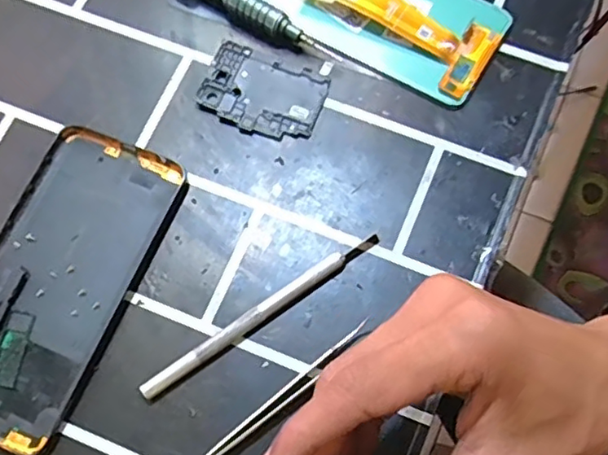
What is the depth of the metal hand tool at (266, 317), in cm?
29.9
